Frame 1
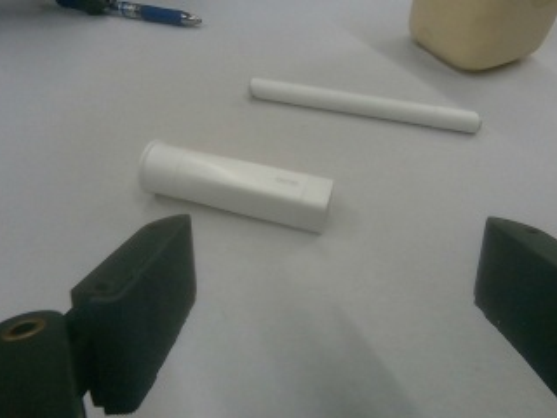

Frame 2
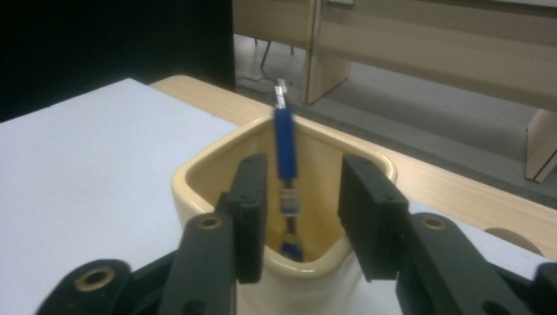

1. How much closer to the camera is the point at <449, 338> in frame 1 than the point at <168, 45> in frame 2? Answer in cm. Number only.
104.7
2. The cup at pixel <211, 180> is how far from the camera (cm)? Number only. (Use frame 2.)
14.3
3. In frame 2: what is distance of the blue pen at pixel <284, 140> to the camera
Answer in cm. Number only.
14.1
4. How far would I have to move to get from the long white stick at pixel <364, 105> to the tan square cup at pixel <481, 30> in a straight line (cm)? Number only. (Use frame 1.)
9.9
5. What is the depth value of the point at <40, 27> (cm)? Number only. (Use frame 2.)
79.8
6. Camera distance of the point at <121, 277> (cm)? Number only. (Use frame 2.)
5.4
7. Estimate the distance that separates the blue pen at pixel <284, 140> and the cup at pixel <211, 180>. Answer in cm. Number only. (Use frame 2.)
4.2
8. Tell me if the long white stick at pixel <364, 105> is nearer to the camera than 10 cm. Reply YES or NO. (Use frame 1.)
NO
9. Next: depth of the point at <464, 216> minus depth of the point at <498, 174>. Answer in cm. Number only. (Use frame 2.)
-104.3
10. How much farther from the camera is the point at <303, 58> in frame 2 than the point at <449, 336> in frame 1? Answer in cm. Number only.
224.0
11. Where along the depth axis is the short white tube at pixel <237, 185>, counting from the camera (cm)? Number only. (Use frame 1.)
17.2
